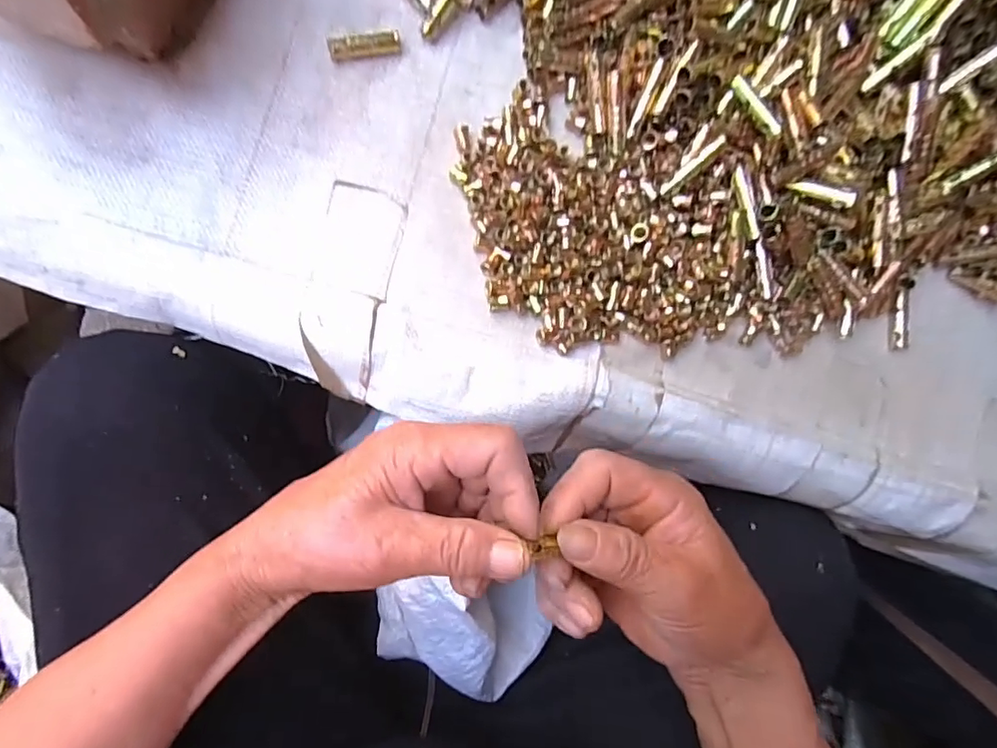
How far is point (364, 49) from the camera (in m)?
0.291
